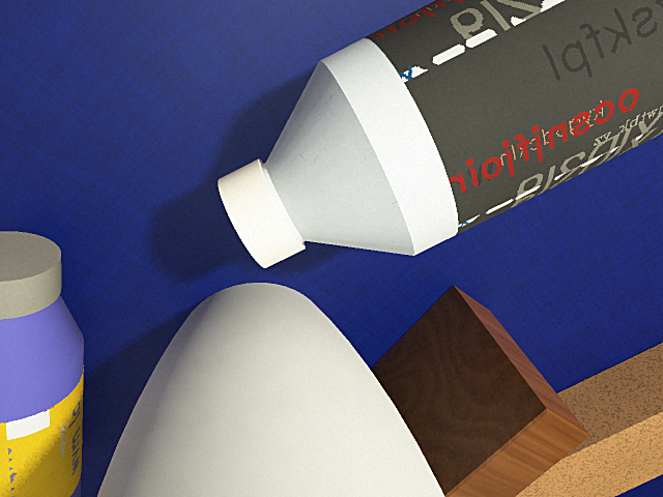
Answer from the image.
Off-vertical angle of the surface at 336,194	54 deg
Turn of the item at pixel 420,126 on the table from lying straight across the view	24 deg
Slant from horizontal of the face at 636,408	90 deg
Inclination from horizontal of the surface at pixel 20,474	21 deg
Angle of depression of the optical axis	59 deg
